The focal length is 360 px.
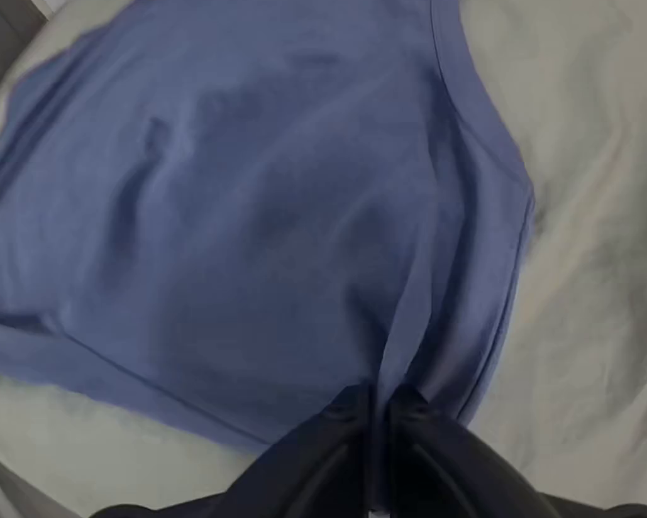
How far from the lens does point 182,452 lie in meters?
0.15

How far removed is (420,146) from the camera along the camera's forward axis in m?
0.15

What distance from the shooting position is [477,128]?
14.6 cm

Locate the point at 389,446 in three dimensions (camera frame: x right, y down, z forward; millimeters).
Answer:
(16, 51, 87)

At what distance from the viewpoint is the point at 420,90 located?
16.2 centimetres

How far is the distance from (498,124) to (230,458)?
197 mm

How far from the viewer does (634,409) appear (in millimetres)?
91

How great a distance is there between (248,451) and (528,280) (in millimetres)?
133

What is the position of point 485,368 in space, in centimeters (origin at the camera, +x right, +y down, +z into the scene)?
(5.9, 4.1, 11.9)

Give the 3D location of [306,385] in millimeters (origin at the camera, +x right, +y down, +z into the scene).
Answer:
(-7, 47, 130)

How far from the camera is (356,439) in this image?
0.08 metres

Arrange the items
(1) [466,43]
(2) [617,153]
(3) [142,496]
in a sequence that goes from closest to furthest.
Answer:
(2) [617,153] < (3) [142,496] < (1) [466,43]

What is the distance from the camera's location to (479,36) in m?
0.17

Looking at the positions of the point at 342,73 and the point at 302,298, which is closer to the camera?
the point at 302,298

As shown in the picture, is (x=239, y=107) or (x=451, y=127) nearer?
(x=451, y=127)

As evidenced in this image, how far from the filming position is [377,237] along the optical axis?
5.58 inches

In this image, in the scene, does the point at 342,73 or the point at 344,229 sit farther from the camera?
the point at 342,73

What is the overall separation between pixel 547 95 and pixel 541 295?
0.11 m

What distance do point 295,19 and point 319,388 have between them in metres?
0.22

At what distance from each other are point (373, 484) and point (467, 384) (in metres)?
0.05

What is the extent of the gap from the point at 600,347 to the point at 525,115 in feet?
0.38

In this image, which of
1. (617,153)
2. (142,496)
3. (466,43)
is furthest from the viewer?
(466,43)

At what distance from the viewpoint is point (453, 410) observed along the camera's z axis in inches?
4.60
